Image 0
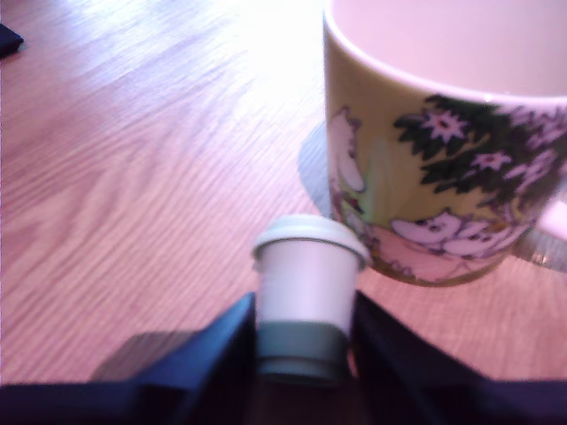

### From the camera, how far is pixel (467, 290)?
13.9 centimetres

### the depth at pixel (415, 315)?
13.4 centimetres

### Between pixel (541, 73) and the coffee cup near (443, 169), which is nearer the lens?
the coffee cup near (443, 169)

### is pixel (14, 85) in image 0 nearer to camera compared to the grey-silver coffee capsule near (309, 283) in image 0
nope

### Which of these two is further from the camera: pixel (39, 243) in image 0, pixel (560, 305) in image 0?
pixel (39, 243) in image 0

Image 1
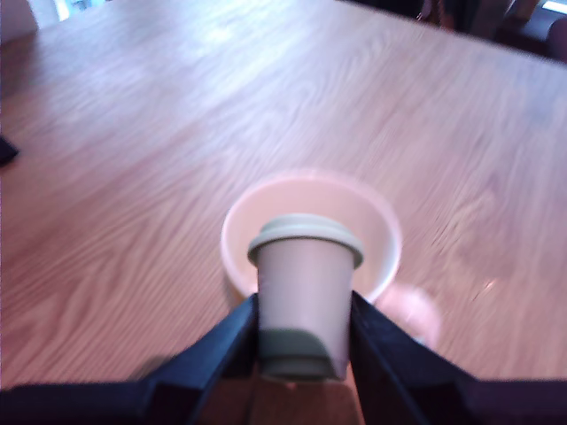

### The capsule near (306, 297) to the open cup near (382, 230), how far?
10.2 centimetres

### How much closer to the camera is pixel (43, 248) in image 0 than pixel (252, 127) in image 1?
20.6 centimetres

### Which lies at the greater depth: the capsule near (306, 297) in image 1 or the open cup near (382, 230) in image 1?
the open cup

